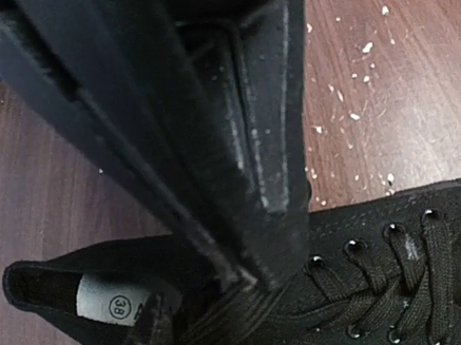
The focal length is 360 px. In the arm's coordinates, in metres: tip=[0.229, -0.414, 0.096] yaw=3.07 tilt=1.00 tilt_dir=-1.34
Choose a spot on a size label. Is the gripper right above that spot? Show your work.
Size label: pixel (110, 301)
Going straight down, the gripper lands at: (257, 305)
Error right in the image ~ -0.073 m
Error up in the image ~ 0.002 m
Image right, in the arm's axes = (cos(yaw), sin(yaw)) = (cos(3.07), sin(3.07)) = (-0.997, 0.072)
Image up, in the arm's axes = (-sin(yaw), cos(yaw)) = (-0.072, -0.997)
Move = error right * image right + error up * image up = -0.073 * (-0.997, 0.072) + 0.002 * (-0.072, -0.997) = (0.073, -0.007) m
Target = tip + move = (0.229, -0.414) + (0.073, -0.007) = (0.302, -0.421) m
Length of the move = sqrt(0.073**2 + (-0.007)**2) = 0.073 m
Lined up (within 0.02 m)? 0.073 >= 0.02, so no
